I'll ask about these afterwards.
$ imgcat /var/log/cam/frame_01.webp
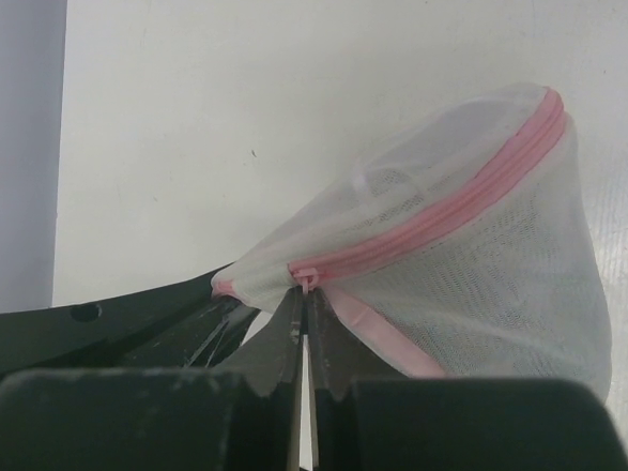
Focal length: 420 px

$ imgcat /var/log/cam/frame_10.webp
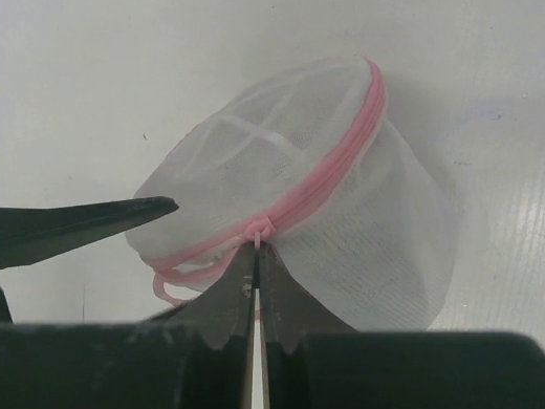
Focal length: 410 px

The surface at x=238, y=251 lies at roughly 13.1cm from the camera.
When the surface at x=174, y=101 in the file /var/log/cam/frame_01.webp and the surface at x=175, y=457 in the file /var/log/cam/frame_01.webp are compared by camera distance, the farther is the surface at x=174, y=101 in the file /var/log/cam/frame_01.webp.
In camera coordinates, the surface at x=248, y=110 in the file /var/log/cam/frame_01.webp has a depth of 38.2cm.
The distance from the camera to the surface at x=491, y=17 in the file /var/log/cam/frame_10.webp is 27.2cm.
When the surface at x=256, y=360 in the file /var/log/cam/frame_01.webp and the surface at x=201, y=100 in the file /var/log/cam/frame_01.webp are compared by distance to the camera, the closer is the surface at x=256, y=360 in the file /var/log/cam/frame_01.webp.
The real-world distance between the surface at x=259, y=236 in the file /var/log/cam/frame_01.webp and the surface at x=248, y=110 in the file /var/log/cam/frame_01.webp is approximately 11.4cm.
